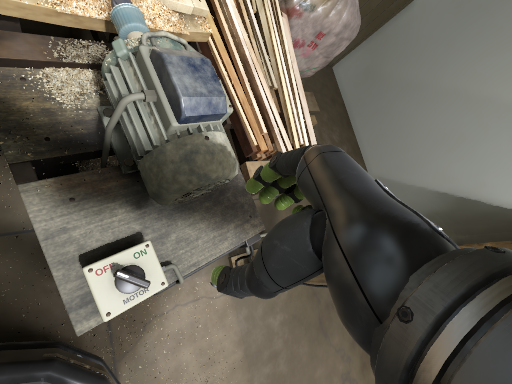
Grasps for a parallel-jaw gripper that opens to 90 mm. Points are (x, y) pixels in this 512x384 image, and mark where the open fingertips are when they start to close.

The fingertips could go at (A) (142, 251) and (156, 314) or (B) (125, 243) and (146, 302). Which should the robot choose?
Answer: B

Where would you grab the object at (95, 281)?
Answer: [[83, 298], [160, 260]]

